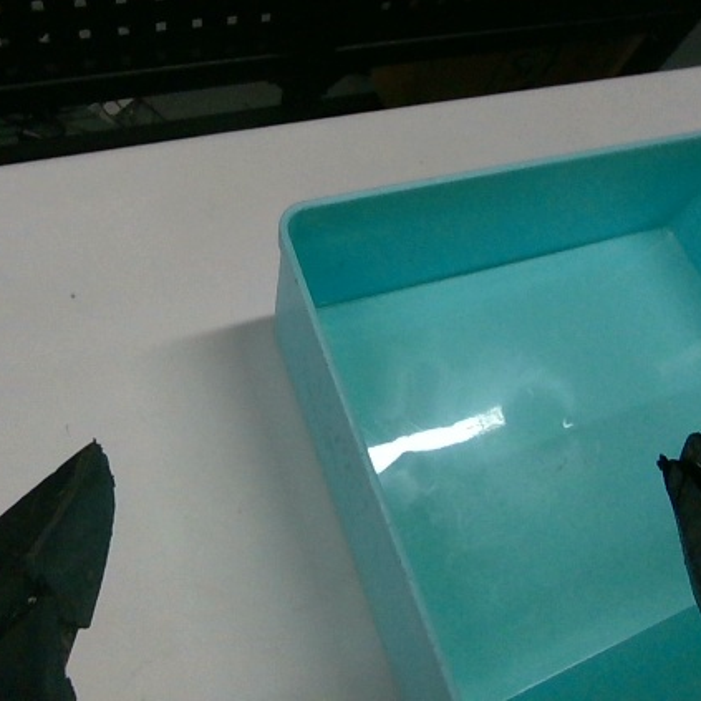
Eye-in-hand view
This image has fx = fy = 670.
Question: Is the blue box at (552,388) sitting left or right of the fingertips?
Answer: Right.

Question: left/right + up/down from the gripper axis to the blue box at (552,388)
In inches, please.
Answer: Right: 4.7 in; down: 6.5 in.

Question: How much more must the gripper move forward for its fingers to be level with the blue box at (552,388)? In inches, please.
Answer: About 9.6 in.

